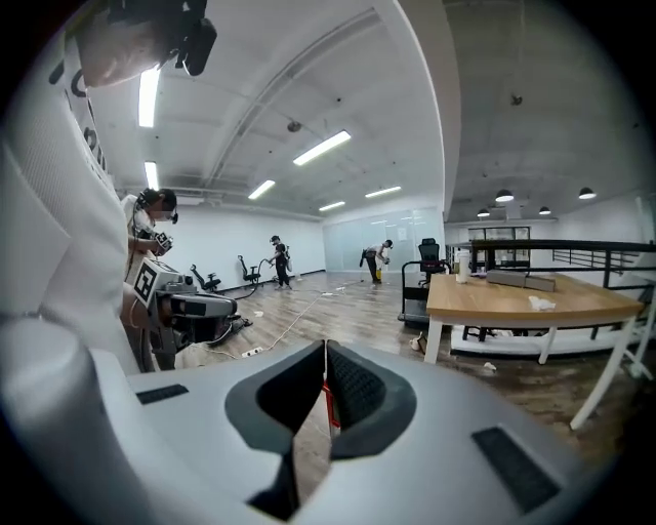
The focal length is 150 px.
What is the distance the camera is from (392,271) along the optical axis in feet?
17.839

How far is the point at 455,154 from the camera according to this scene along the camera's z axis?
1.362 meters

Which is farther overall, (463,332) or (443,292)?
(463,332)

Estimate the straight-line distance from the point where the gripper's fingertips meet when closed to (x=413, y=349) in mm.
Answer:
1614

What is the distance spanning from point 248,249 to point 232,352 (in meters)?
3.903

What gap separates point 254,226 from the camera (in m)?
4.812

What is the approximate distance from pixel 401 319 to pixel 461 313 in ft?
4.201

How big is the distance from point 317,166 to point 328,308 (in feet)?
12.617

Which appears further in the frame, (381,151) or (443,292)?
(381,151)

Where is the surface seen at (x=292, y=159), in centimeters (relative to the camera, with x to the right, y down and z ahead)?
(-93.5, -270.1, 347.3)

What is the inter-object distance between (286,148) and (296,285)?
369.8 centimetres

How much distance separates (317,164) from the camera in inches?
153.79

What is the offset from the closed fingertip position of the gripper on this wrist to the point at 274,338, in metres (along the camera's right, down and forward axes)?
(-0.651, 0.838, 1.588)

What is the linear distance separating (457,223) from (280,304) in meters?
7.204

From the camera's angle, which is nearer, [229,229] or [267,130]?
[267,130]

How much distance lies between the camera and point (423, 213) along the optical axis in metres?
4.665

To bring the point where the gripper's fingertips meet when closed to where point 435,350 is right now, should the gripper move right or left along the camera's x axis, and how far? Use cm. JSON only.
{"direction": "right", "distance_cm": 44.4}

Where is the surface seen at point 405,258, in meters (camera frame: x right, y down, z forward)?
(2.692, -0.199, 5.134)

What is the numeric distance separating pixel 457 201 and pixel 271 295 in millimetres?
7823

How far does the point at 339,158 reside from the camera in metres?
3.731

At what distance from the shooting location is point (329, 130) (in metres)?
2.646

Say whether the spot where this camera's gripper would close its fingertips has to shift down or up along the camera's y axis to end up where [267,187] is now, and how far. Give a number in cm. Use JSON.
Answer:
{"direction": "up", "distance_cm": 195.6}

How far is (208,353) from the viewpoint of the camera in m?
1.310

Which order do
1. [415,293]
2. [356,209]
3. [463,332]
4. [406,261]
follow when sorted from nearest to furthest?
1. [463,332]
2. [415,293]
3. [406,261]
4. [356,209]

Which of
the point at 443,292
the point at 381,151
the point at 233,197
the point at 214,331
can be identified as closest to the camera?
the point at 214,331

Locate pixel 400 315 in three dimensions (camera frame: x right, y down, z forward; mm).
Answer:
(821, 586, 1648)

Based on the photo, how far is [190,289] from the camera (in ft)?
0.755
